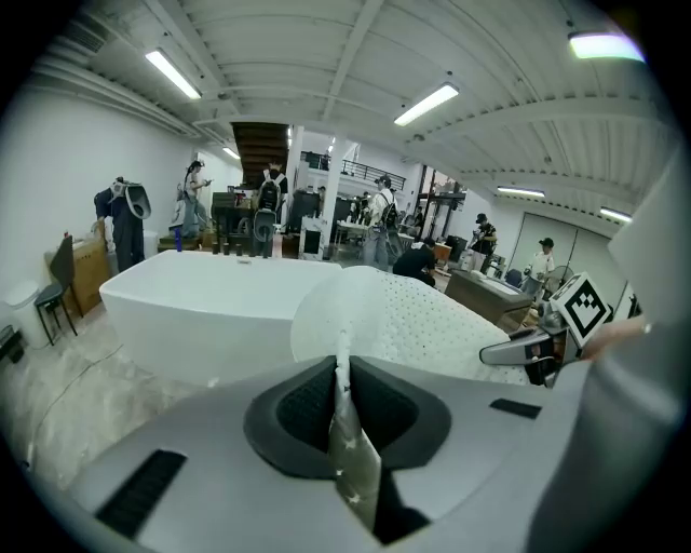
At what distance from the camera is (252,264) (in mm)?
1017

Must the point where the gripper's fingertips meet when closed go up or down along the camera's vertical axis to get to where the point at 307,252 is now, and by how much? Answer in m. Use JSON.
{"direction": "up", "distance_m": 0.534}

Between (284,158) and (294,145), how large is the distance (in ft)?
2.26

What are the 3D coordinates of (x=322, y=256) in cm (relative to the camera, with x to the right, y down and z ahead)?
(-34.6, -41.0, 299.8)

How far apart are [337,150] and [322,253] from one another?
204.0 cm

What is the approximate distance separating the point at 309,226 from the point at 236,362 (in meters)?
2.49

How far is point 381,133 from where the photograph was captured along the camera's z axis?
2559 millimetres

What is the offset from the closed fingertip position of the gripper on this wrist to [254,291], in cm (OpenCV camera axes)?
(-41.4, 0.6, 60.1)

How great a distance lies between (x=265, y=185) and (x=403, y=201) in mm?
5123

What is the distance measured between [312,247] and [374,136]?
103.84 inches

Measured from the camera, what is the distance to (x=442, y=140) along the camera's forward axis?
7.422 feet

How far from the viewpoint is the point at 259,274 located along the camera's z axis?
2.903 ft

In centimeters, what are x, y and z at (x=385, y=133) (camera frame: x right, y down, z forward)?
(89.6, -289.0, 254.3)

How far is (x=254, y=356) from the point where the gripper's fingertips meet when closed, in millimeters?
688

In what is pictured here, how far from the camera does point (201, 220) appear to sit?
104.90 inches

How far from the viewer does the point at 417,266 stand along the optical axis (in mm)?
2097

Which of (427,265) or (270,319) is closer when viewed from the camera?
(270,319)

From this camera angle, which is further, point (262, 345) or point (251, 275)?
point (251, 275)

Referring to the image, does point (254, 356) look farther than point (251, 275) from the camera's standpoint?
No

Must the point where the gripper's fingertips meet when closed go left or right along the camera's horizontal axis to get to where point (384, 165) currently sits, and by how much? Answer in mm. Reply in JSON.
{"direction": "right", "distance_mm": 1494}

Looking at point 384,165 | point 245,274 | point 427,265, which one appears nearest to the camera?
point 245,274

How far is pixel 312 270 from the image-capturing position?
107.6 centimetres

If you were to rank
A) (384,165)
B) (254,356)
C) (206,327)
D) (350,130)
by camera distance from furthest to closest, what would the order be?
(384,165) → (350,130) → (254,356) → (206,327)

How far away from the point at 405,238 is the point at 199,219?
4.47 m

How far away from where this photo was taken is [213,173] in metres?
3.35

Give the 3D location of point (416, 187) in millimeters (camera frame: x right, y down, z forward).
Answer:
(2772, -3362, 5231)

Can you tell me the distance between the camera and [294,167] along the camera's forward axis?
10.423 feet
